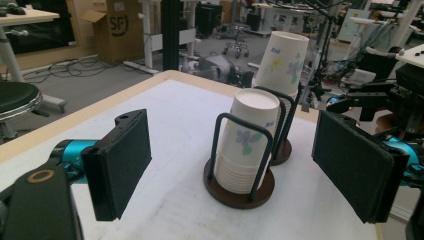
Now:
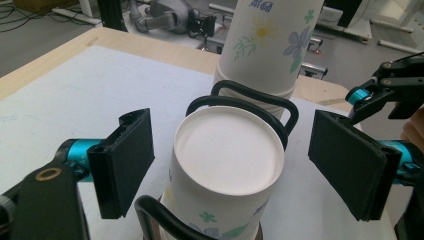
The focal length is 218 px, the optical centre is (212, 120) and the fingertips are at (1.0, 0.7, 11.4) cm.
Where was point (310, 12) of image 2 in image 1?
[298, 54]
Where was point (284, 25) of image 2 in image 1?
[286, 59]
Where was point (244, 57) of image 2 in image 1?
[267, 74]
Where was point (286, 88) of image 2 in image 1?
[289, 93]
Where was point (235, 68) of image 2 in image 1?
[263, 80]
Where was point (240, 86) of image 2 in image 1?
[265, 88]
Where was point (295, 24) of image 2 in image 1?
[291, 59]
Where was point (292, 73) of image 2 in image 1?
[292, 84]
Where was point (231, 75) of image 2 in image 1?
[261, 84]
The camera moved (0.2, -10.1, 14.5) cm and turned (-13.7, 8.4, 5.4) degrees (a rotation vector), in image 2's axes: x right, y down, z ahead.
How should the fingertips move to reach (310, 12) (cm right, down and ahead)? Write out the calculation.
Same point in image 1: (298, 54)
Lens distortion: small
Without the rotation = (298, 54) rotated by (13.7, -8.4, -5.4) degrees = (261, -11)
Shift in x = 261 - 310 = -49 px
Pixels from centre = 261 - 212 = 49 px
Depth = (focal length × move right - pixels from centre × move ahead) / shift = (218 × 0.2 - 49 × 14.5) / (-49) = (43.6 - 710.5) / (-49) = -666.9 / (-49) = 13.6 cm
Right of the camera = (x - centre x) × depth / focal length = (310 - 212) × 13.6 / 218 = 6.1 cm
Down from the camera = (y - centre y) × depth / focal length = (12 - 120) × 13.6 / 218 = -6.7 cm
From the fingertips = (right, down, depth) - fingertips = (6.1, -6.7, 13.6) - (1.0, 0.7, 11.4) = (5.1, -7.4, 2.2) cm
Between the fingers? no
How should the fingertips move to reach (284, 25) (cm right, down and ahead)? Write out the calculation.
Same point in image 1: (286, 59)
Lens distortion: small
Without the rotation = (286, 59) rotated by (13.7, -8.4, -5.4) degrees = (249, -5)
Shift in x = 249 - 284 = -35 px
Pixels from centre = 249 - 212 = 37 px
Depth = (focal length × move right - pixels from centre × move ahead) / shift = (218 × 0.2 - 37 × 14.5) / (-35) = (43.6 - 536.5) / (-35) = -492.9 / (-35) = 14.1 cm
Right of the camera = (x - centre x) × depth / focal length = (284 - 212) × 14.1 / 218 = 4.7 cm
Down from the camera = (y - centre y) × depth / focal length = (25 - 120) × 14.1 / 218 = -6.1 cm
From the fingertips = (right, down, depth) - fingertips = (4.7, -6.1, 14.1) - (1.0, 0.7, 11.4) = (3.7, -6.8, 2.7) cm
Between the fingers? no
